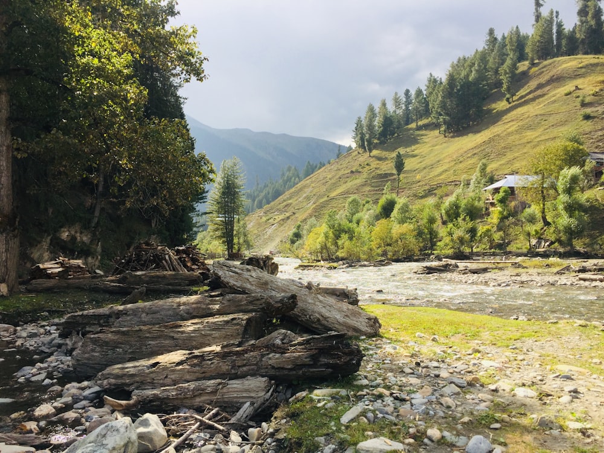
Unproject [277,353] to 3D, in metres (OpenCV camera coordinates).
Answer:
(-0.53, 2.77, 6.60)

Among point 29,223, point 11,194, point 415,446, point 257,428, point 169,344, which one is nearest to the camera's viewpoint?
point 415,446

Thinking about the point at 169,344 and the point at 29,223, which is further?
the point at 29,223

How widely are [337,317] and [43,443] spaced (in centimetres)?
759

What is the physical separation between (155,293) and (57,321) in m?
3.78

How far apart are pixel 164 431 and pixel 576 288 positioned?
134 ft

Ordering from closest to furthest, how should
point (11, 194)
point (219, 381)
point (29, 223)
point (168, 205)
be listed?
point (219, 381) < point (11, 194) < point (29, 223) < point (168, 205)

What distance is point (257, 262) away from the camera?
55.0ft

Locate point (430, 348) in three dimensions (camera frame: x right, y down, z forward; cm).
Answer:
(395, 374, 933)

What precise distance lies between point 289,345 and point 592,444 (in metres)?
5.07

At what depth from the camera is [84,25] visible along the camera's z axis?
49.2ft

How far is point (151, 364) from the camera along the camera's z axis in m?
6.70

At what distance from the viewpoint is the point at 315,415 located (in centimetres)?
524

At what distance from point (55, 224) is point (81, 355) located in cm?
1726

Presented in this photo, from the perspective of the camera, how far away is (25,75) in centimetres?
1416

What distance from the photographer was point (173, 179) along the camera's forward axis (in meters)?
16.9

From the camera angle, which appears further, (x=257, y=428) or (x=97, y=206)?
(x=97, y=206)

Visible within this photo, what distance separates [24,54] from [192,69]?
7356 mm

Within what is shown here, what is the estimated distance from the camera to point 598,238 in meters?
56.7

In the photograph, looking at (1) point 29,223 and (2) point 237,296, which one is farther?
(1) point 29,223

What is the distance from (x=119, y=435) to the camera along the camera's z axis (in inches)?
175

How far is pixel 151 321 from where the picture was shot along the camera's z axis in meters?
9.21

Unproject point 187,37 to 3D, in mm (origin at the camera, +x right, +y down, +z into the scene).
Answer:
(-6480, -10686, 17172)
